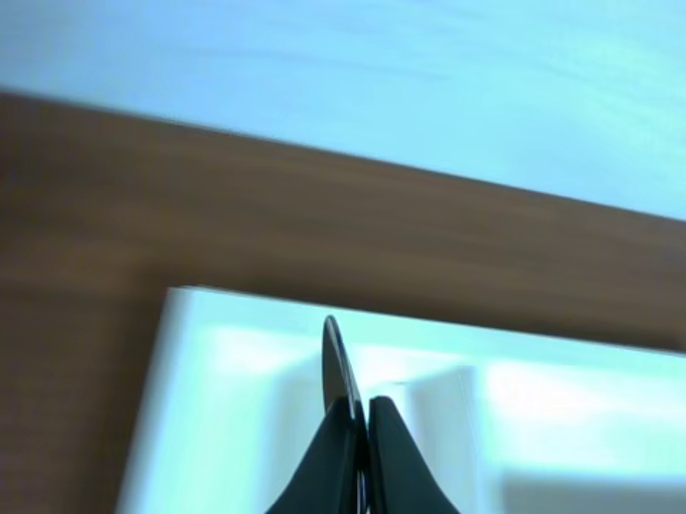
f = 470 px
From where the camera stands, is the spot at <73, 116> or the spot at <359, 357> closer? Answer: spot at <359, 357>
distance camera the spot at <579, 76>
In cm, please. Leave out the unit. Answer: 32.0
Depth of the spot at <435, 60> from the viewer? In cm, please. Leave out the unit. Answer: 31.6
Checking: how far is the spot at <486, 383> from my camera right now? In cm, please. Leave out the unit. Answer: 27.9
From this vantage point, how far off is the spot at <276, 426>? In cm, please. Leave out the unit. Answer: 28.3
